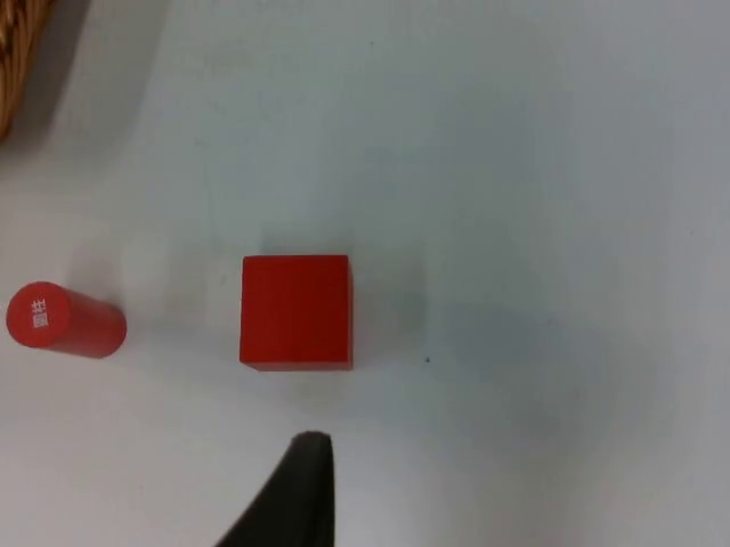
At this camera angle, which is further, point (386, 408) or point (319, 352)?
point (386, 408)

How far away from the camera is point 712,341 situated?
13.41 inches

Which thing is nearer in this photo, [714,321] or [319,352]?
[319,352]

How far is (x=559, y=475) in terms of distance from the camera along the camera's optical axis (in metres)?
0.331

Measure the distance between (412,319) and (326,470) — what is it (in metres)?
0.249

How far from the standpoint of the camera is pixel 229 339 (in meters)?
0.352

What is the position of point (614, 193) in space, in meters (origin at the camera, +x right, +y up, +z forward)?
(0.128, 0.051, 0.359)

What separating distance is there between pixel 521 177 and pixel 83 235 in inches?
9.08

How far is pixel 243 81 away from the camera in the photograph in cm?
38.1

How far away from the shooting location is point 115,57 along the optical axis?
1.271 ft

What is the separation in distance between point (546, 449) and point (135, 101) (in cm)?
28.1

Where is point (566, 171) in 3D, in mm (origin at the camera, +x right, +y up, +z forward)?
(105, 63, 362)

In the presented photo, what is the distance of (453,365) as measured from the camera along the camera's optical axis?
0.344 m

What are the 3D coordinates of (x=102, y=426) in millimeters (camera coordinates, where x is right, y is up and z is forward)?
(-129, -66, 345)

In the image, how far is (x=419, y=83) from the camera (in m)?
0.376

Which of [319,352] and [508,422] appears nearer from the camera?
[319,352]

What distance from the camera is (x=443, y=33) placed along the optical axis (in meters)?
0.382

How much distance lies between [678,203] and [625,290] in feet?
0.176

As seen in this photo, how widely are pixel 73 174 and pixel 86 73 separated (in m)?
0.059

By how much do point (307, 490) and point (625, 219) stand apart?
0.304 meters

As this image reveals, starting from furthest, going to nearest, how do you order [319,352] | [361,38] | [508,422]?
[361,38]
[508,422]
[319,352]

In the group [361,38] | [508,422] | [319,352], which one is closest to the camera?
[319,352]

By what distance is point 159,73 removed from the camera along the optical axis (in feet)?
1.261
